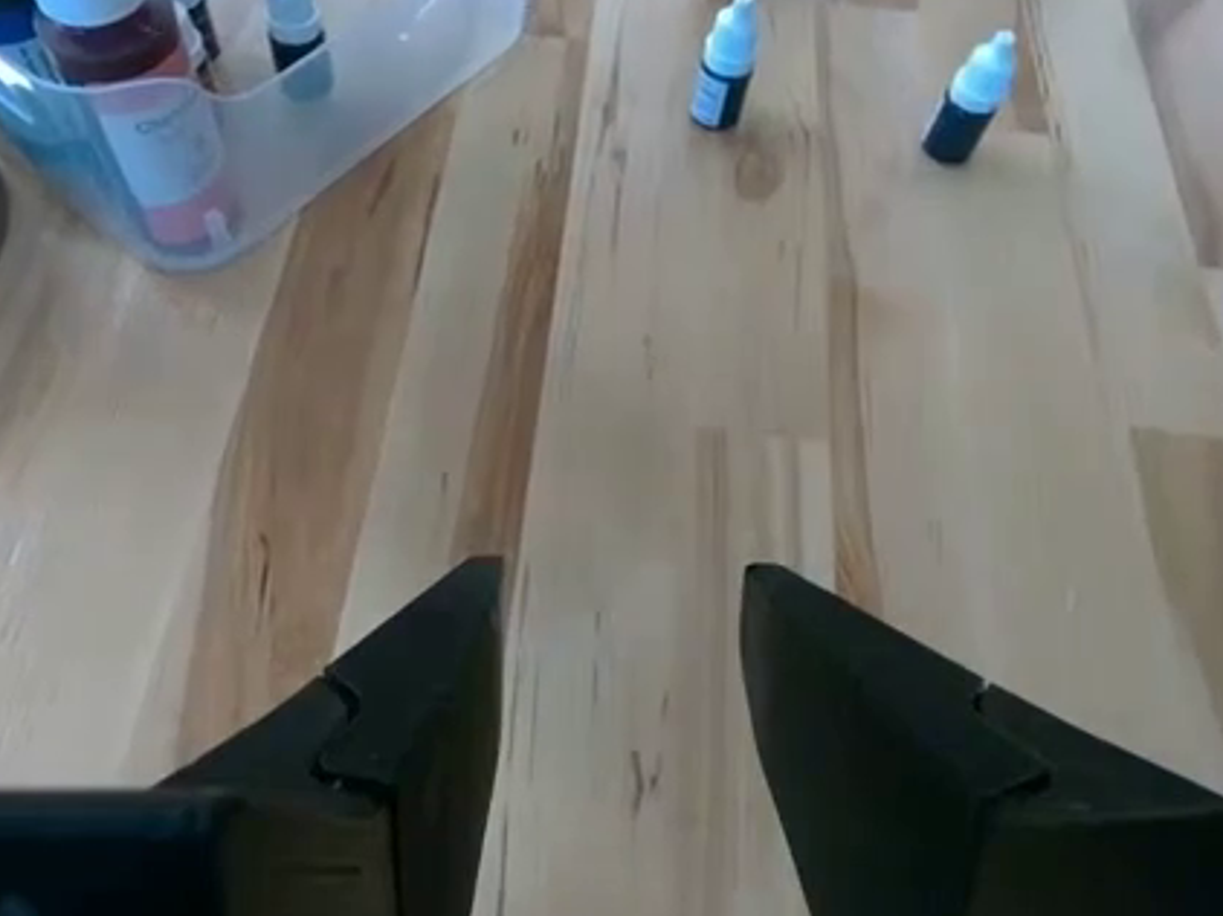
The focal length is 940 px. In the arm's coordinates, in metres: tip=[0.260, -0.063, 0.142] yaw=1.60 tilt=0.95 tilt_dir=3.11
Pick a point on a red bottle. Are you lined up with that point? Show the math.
Red bottle: at (105, 21)
Going straight down, the gripper lands at: (552, 856)
Error right in the image ≈ -0.117 m
Error up in the image ≈ 0.167 m
Image right, in the arm's axes = (cos(yaw), sin(yaw)) = (cos(1.60), sin(1.60)) = (-0.029, 1.000)
Image up, in the arm's axes = (-sin(yaw), cos(yaw)) = (-1.000, -0.029)
Move = error right * image right + error up * image up = -0.117 * (-0.029, 1.000) + 0.167 * (-1.000, -0.029) = (-0.164, -0.122) m
New position = tip + move = (0.260, -0.063) + (-0.164, -0.122) = (0.096, -0.185) m
Distance to move = sqrt((-0.164)^2 + (-0.122)^2) = 0.204 m
Lined up (within 0.02 m)? 0.204 >= 0.02, so no
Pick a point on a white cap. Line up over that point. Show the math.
White cap: at (989, 73)
Going straight down, the gripper lands at: (552, 856)
Error right in the image ≈ 0.144 m
Error up in the image ≈ 0.236 m
Image right, in the arm's axes = (cos(yaw), sin(yaw)) = (cos(1.60), sin(1.60)) = (-0.029, 1.000)
Image up, in the arm's axes = (-sin(yaw), cos(yaw)) = (-1.000, -0.029)
Move = error right * image right + error up * image up = 0.144 * (-0.029, 1.000) + 0.236 * (-1.000, -0.029) = (-0.240, 0.137) m
New position = tip + move = (0.260, -0.063) + (-0.240, 0.137) = (0.020, 0.074) m
Distance to move = sqrt((-0.240)^2 + 0.137^2) = 0.276 m
Lined up to begin with (within 0.02 m)? 0.276 >= 0.02, so no
